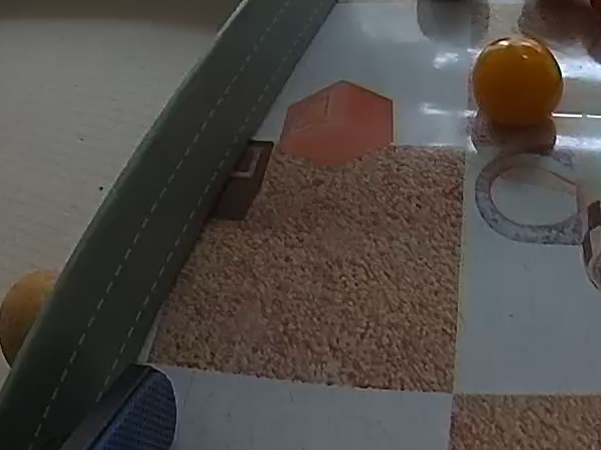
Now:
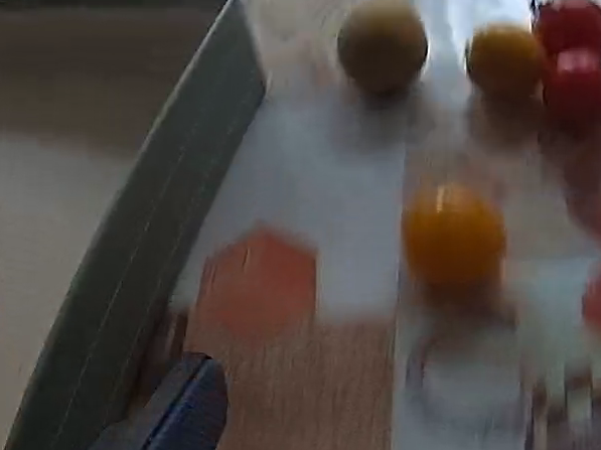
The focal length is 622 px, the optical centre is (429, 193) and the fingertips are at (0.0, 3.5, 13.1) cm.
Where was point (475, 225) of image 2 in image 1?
[541, 64]
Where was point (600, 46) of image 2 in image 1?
out of view
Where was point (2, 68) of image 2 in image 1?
out of view
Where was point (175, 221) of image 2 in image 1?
[264, 74]
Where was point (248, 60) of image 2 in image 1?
out of view
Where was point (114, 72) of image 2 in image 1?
out of view
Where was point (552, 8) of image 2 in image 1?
out of view
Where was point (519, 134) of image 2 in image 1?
[569, 28]
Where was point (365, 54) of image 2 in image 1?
out of view
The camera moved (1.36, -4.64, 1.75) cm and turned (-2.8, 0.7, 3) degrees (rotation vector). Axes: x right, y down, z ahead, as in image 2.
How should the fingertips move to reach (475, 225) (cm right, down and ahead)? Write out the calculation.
Match in image 1: (541, 64)
Lens distortion: small
Corrected for the turn = (541, 64) rotated by (2.8, -0.7, -3) degrees = (527, 27)
Disparity in y = 27 - 225 = -198 px
Pixels from centre = 27 - 193 = -166 px
Depth = (focal length × move down - pixels from centre × move ahead) / disparity = (622 × (-4.64) - (-166) × 1.75) / (-198) = (-2886.08 - (-290.5)) / (-198) = -2595.58 / (-198) = 13.1 cm
Right of the camera = (x - centre x) × depth / focal length = (475 - 429) × 13.1 / 622 = 1.0 cm
Down from the camera = (y - centre y) × depth / focal length = (225 - 193) × 13.1 / 622 = 0.7 cm
From the fingertips = (right, down, depth) - fingertips = (1.0, 0.7, 13.1) - (0.0, 3.5, 13.1) = (1.0, -2.8, 0.0) cm
Between the fingers? no
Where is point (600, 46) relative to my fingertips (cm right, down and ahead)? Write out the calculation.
Match in image 1: out of view, so can't triangulate
Depth ≈ 16.5 cm
Right of the camera ≈ 4.7 cm
Down from the camera ≈ -4.1 cm
From the fingertips = (right, down, depth) - fingertips = (4.7, -4.1, 16.5) - (0.0, 3.5, 13.1) = (4.7, -7.6, 3.4) cm
Between the fingers? no
